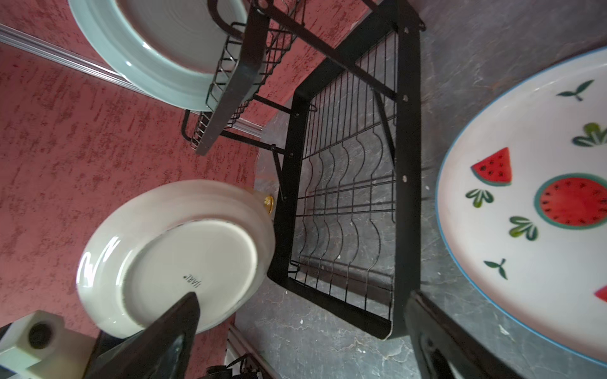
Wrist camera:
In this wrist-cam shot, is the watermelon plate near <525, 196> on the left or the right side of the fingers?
right
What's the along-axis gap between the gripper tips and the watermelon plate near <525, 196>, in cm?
9
